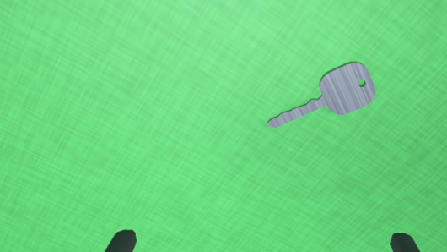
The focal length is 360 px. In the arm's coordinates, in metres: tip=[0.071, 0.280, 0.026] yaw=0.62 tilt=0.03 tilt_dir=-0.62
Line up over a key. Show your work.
Key: at (335, 93)
Going straight down, the gripper lands at: (264, 112)
Offset right in the image ≈ 0.038 m
Offset up in the image ≈ 0.013 m
Image right, in the arm's axes = (cos(yaw), sin(yaw)) = (cos(0.62), sin(0.62)) = (0.814, 0.581)
Image up, in the arm's axes = (-sin(yaw), cos(yaw)) = (-0.581, 0.814)
Move = offset right × image right + offset up × image up = 0.038 × (0.814, 0.581) + 0.013 × (-0.581, 0.814) = (0.023, 0.033) m
Target = tip + move = (0.071, 0.280) + (0.023, 0.033) = (0.094, 0.313) m
Length of the move = √(0.023² + 0.033²) = 0.040 m
Already lined up (within 0.02 m)? 0.040 ≥ 0.02, so no
